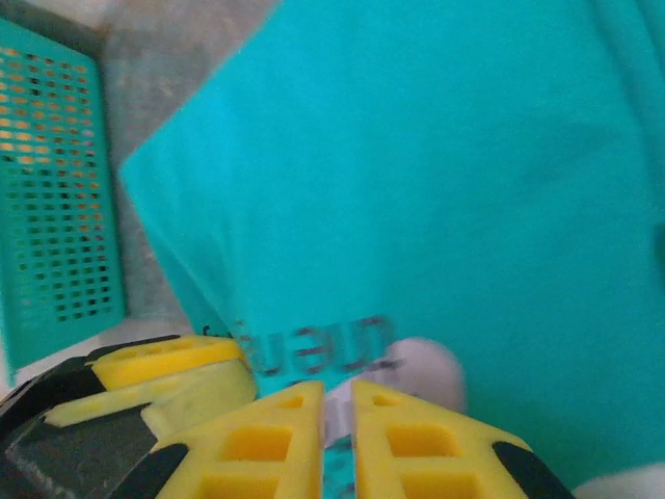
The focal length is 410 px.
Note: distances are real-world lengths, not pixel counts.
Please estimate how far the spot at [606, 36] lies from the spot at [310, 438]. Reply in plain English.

Straight-line distance, the spot at [606, 36] to the spot at [310, 438]: 101 mm.

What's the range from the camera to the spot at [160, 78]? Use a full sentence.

The distance from the camera to the spot at [160, 78] comes out to 296 mm.

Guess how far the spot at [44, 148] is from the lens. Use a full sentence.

The photo places the spot at [44, 148] at a depth of 369 mm.

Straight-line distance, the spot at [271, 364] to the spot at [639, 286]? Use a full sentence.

The vector from the spot at [271, 364] to the spot at [639, 286] has a length of 109 mm.

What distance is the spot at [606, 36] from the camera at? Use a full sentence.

The spot at [606, 36] is at a depth of 87 mm.

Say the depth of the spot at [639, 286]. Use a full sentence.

The depth of the spot at [639, 286] is 89 mm.

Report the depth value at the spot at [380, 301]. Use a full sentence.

The camera sees the spot at [380, 301] at a depth of 119 mm.

